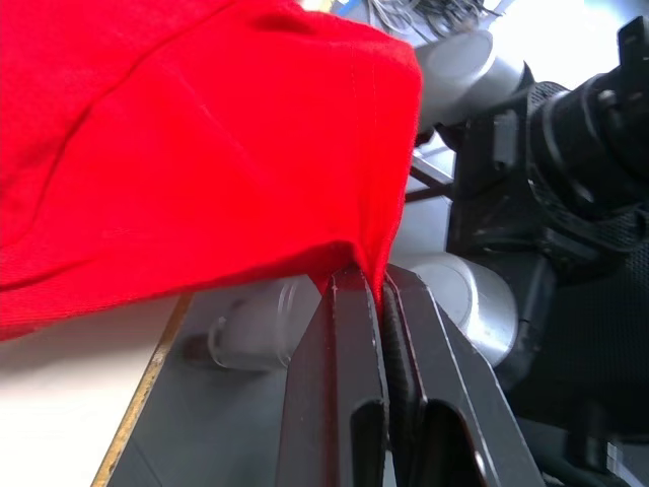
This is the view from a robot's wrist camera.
[INFO] the surface at (254, 195) / the surface at (345, 331) distance (mm): 68
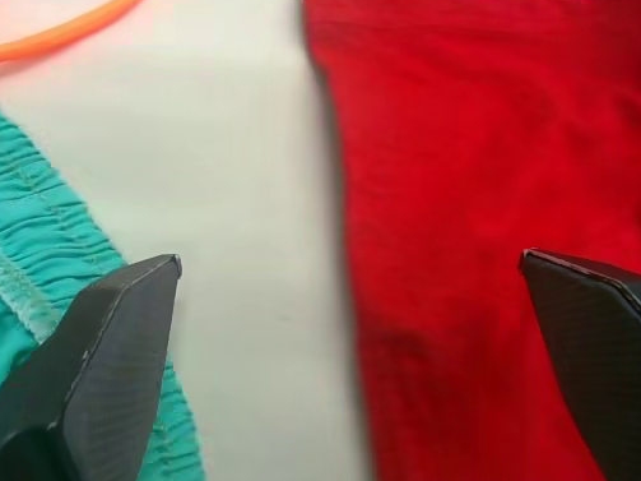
[INFO] the surface at (226, 342) / the surface at (51, 172) distance (mm): 58
